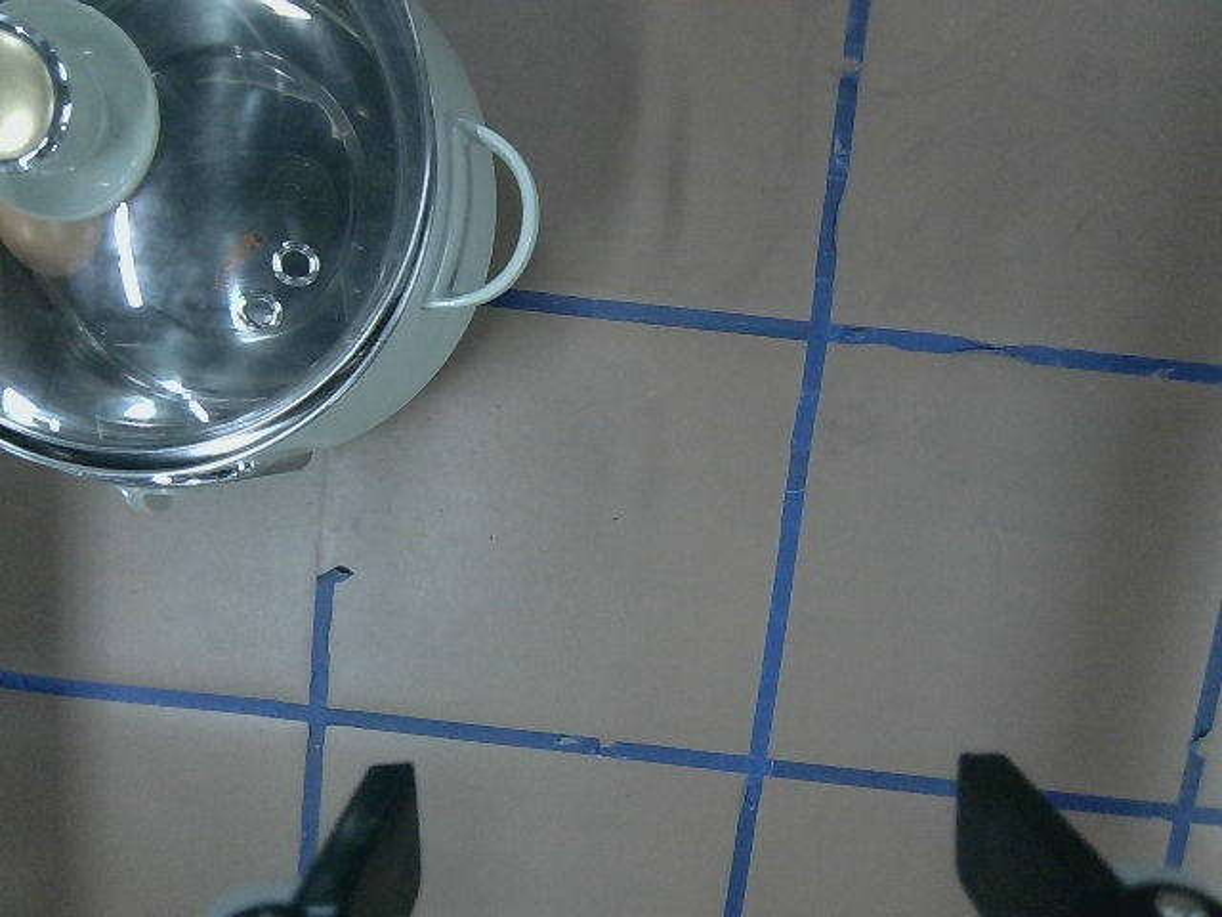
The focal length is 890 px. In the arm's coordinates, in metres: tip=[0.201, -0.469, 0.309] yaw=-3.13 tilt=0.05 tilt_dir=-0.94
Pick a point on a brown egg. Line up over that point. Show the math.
Brown egg: at (52, 249)
Where the gripper would land: (657, 526)
Gap right in the picture ≈ -0.268 m
Gap up in the picture ≈ 0.139 m
Picture right, in the arm's axes = (cos(yaw), sin(yaw)) = (cos(-3.13), sin(-3.13)) = (-1.000, -0.012)
Picture up, in the arm's axes = (-sin(yaw), cos(yaw)) = (0.012, -1.000)
Move = gap right × picture right + gap up × picture up = -0.268 × (-1.000, -0.012) + 0.139 × (0.012, -1.000) = (0.270, -0.136) m
Goal = tip + move = (0.201, -0.469) + (0.270, -0.136) = (0.471, -0.605) m
Distance to move = √(0.270² + (-0.136)²) = 0.302 m
Lined up before moving (within 0.02 m)? 0.302 ≥ 0.02, so no
